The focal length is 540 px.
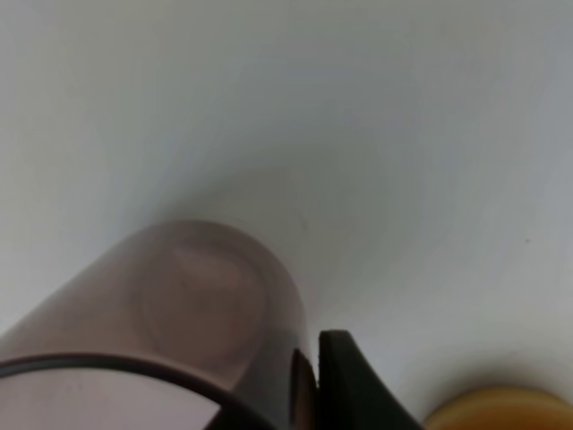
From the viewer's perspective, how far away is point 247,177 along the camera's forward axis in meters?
0.172

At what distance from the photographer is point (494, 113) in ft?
0.536

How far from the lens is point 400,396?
0.598 ft

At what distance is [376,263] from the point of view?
0.175m

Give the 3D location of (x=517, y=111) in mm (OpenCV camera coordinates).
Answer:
(69, -30, 163)

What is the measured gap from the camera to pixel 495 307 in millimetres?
174

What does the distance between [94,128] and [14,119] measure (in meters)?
0.026

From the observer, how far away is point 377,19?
0.527 ft

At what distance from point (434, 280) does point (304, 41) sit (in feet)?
0.278

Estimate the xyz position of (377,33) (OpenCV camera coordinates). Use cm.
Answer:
(2.7, -5.3, 16.2)

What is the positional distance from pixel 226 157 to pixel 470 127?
7.5cm

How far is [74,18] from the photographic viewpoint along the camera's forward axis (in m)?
0.167

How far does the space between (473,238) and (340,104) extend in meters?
0.059

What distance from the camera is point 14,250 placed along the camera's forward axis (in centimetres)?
18.2

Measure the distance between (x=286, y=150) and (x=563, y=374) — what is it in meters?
0.115

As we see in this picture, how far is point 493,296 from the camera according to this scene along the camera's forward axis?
174 millimetres

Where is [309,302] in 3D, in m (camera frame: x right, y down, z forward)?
(0.008, 0.030, 0.179)

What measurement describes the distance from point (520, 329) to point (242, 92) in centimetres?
11.5
